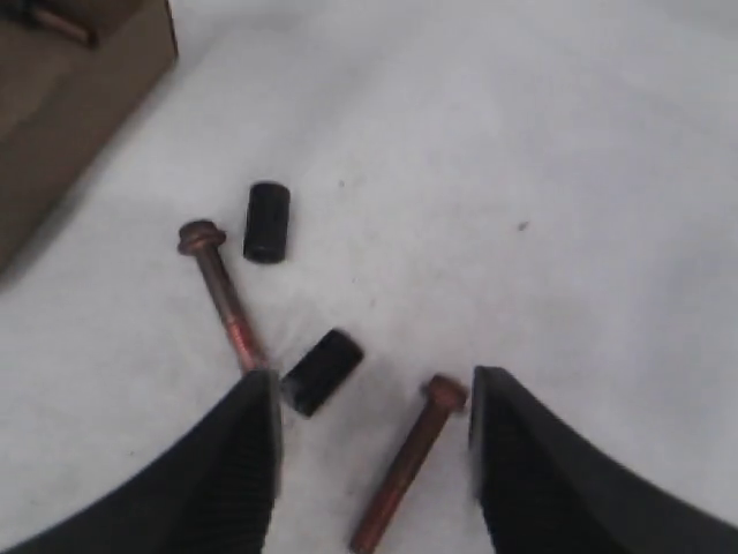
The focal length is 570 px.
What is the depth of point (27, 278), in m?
0.220
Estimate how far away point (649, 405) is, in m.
0.224
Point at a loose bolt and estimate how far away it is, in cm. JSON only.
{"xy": [404, 473], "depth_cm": 19.6}
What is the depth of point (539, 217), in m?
0.252
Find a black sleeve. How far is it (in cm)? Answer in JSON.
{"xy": [324, 369], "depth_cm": 20.1}
